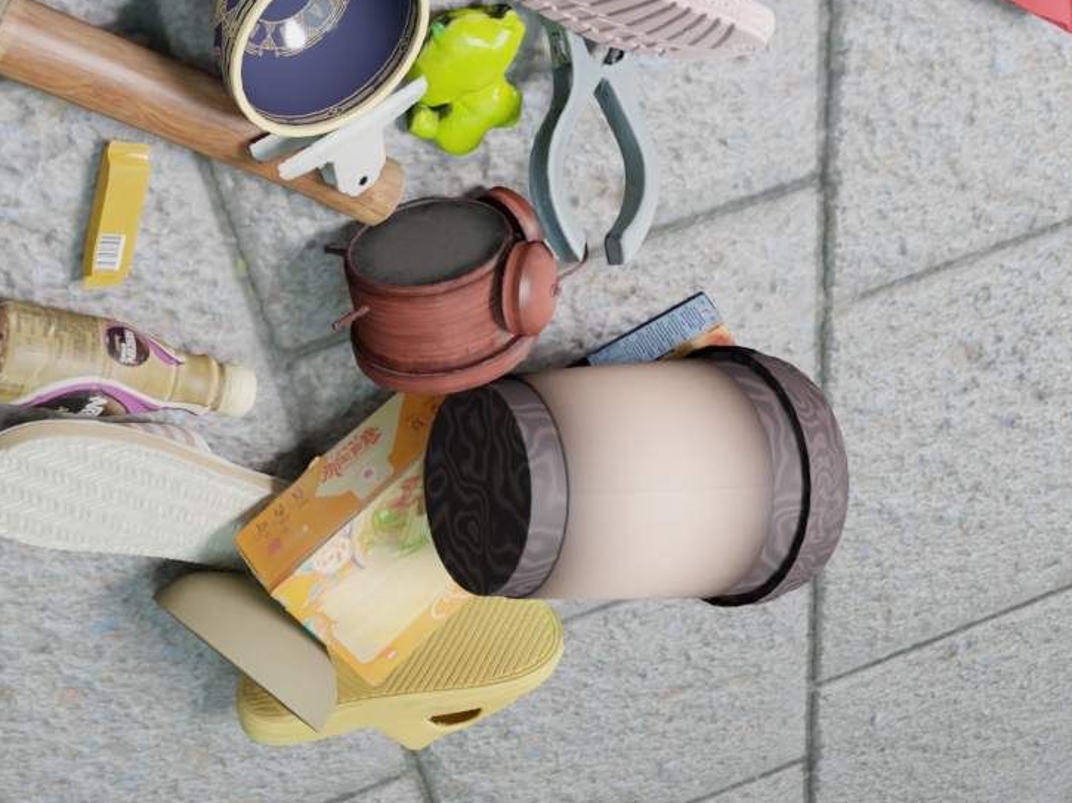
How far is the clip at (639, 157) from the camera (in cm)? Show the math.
Opposite edges: (568, 30), (568, 265)
Real span ≈ 13.5 cm
Span in the image = 265 - 30 = 235 px
Focal length ≈ 1360 px
Distance from the camera = focal length · real span / span in the image = 1360 · 13.5 / 235 = 78.1 cm
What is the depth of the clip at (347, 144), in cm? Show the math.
Opposite edges: (250, 153), (427, 85)
Real span ≈ 10.5 cm
Span in the image = √((427 - 250)² + (153 - 85)²) = 190 px
Distance from the camera = focal length · real span / span in the image = 1360 · 10.5 / 190 = 75.2 cm
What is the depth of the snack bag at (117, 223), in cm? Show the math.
Opposite edges: (130, 142), (101, 287)
Real span ≈ 8.4 cm
Span in the image = √((130 - 101)² + (287 - 142)²) = 148 px
Distance from the camera = focal length · real span / span in the image = 1360 · 8.4 / 148 = 77.2 cm
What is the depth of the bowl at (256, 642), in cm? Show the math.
Opposite edges: (175, 578), (334, 708)
Real span ≈ 14.5 cm
Span in the image = √((334 - 175)² + (708 - 578)²) = 205 px
Distance from the camera = focal length · real span / span in the image = 1360 · 14.5 / 205 = 96.2 cm
